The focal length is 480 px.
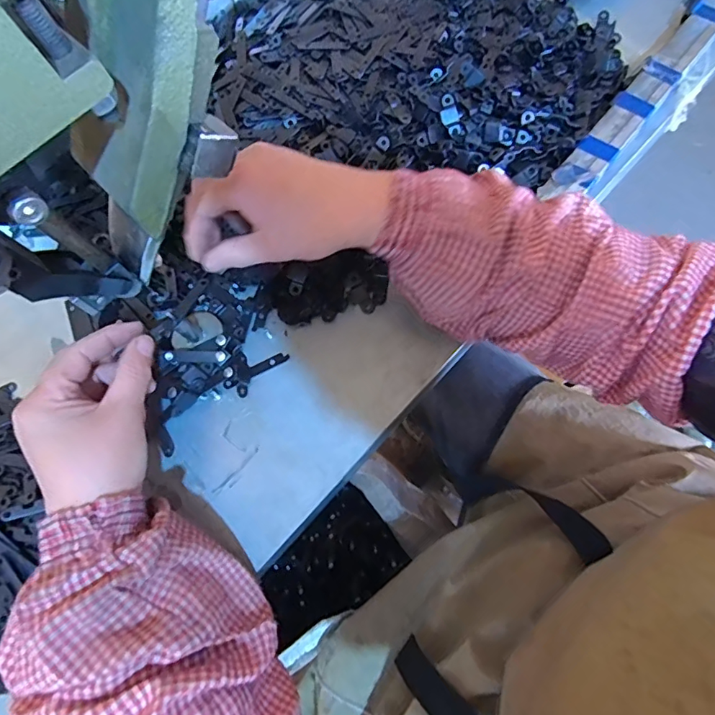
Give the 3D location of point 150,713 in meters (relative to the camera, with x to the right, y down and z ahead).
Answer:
(-0.100, 0.171, 0.245)

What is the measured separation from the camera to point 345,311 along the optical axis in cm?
37.7

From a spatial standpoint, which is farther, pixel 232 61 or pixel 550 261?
pixel 232 61

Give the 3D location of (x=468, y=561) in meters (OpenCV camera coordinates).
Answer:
(0.112, 0.204, 0.490)

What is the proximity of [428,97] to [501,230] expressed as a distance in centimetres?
18.6

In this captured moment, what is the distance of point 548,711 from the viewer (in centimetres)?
26.3

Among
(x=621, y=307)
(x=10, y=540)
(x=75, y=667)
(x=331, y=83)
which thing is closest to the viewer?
(x=75, y=667)

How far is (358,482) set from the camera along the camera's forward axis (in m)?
0.631

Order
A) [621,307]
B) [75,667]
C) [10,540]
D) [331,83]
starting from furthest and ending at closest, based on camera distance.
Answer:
[331,83] > [10,540] > [621,307] > [75,667]

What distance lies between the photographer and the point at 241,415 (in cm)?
36.3

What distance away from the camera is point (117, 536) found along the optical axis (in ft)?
0.917

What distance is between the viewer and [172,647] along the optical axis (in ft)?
0.845

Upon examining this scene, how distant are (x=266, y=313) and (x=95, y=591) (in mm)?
210

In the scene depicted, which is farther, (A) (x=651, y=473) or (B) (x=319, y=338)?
(A) (x=651, y=473)

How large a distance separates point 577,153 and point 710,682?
0.351 meters

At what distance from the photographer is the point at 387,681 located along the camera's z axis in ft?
1.652

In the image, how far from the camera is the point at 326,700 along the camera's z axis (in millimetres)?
521

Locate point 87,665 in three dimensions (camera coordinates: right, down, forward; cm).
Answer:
(-13.4, 15.3, 25.2)

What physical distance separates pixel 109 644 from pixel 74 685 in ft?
0.068

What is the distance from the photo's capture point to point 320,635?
57.0 cm

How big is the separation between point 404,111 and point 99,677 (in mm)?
431

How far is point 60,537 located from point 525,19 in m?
0.554

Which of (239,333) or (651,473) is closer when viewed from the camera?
(239,333)
